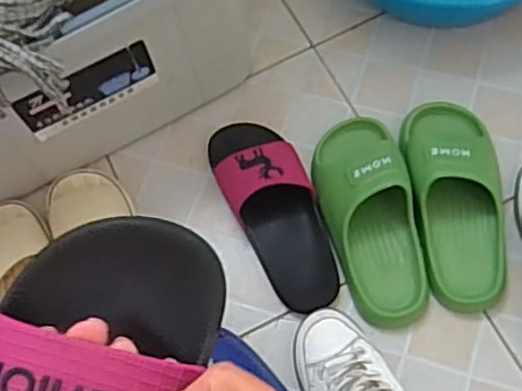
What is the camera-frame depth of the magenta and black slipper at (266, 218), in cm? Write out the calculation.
Edges: (234, 123), (327, 307)
Real size across the line of sight: about 23.5 cm
Size in pixels = sqrt((327 - 234)^2 + (307 - 123)^2) = 206 px
Focal length: about 670 px
Distance from the camera = focal length * real size / size in pixels = 670 * 23.5 / 206 = 76.4 cm
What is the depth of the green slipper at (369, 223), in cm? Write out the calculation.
Edges: (345, 120), (404, 327)
Real size across the line of sight: about 23.9 cm
Size in pixels = sqrt((404 - 345)^2 + (327 - 120)^2) = 215 px
Distance from the camera = focal length * real size / size in pixels = 670 * 23.9 / 215 = 74.5 cm
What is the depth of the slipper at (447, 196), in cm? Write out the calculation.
Edges: (437, 103), (483, 312)
Real size across the line of sight: about 23.9 cm
Size in pixels = sqrt((483 - 437)^2 + (312 - 103)^2) = 214 px
Distance from the camera = focal length * real size / size in pixels = 670 * 23.9 / 214 = 74.8 cm
